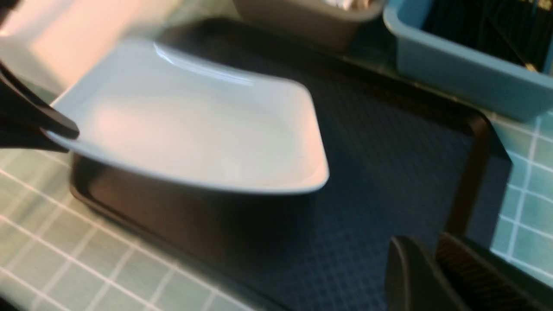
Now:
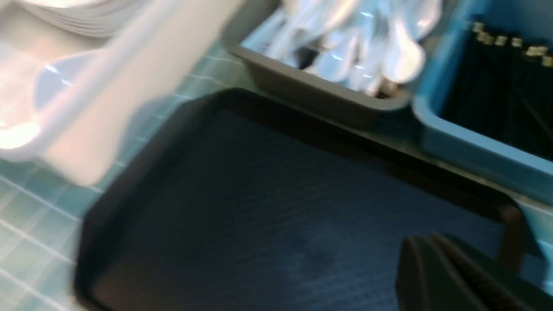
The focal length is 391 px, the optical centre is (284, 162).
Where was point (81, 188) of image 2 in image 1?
hidden
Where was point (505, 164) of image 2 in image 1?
[473, 74]
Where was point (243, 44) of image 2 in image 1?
out of view
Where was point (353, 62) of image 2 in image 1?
out of view
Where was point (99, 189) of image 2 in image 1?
hidden
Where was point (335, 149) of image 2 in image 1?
[314, 71]
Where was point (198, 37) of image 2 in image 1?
out of view
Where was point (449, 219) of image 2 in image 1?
[420, 132]
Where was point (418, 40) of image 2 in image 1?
out of view
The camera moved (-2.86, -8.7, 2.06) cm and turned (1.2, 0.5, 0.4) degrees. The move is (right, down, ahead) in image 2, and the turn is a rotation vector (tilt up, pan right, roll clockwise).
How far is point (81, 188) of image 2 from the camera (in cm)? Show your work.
Match in image 1: hidden, so can't triangulate
Depth ≈ 44.4 cm
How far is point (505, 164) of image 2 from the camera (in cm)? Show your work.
Match in image 1: (473, 74)
Lens distortion: small
Corrected for the turn = (473, 74) rotated by (-1.2, -0.5, -0.4) degrees = (467, 82)
Disparity in y = 82 - 164 = -82 px
Pixels from centre = 82 - 162 = -80 px
Depth = (focal length × move down - pixels from centre × move ahead) / disparity = (391 × (-8.7) - (-80) × 2.06) / (-82) = (-3401.7 - (-164.8)) / (-82) = -3236.9 / (-82) = 39.5 cm
